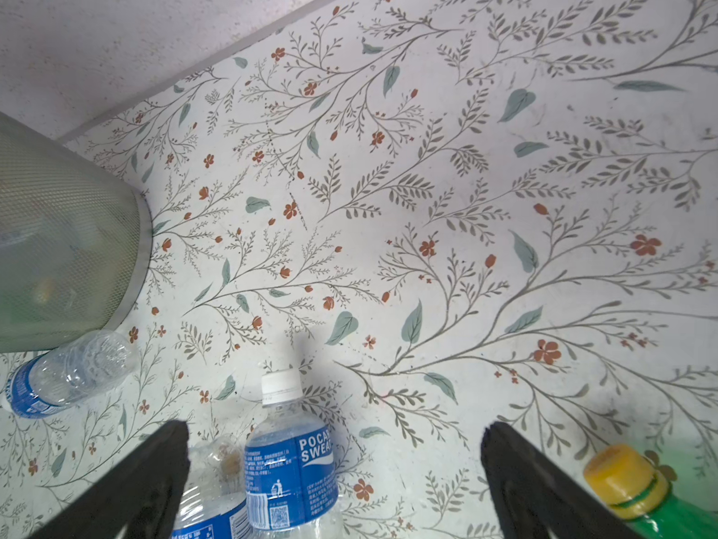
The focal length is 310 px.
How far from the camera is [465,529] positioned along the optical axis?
218 millimetres

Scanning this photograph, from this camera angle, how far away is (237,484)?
273 mm

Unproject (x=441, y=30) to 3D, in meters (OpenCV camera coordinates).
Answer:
(0.079, -0.217, 0.304)

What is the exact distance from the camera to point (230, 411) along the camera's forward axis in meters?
0.291

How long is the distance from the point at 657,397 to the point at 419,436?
0.483ft

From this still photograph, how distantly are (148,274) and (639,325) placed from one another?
0.465m

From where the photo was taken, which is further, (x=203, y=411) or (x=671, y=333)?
(x=203, y=411)

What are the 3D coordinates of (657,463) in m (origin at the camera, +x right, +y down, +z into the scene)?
(0.175, 0.107, 0.197)

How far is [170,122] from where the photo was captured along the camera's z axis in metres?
0.408

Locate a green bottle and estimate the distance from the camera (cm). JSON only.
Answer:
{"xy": [626, 477], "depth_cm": 16.9}

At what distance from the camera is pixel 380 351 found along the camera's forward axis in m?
0.259

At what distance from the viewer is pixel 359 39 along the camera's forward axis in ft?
1.094

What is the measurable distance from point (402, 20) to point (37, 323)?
18.61 inches

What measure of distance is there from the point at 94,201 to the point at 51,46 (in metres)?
0.277

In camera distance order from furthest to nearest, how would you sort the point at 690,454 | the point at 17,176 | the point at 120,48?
the point at 120,48
the point at 17,176
the point at 690,454

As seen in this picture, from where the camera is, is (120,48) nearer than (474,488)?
No

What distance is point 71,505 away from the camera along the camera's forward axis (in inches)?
2.31

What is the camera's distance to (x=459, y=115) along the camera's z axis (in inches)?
11.03
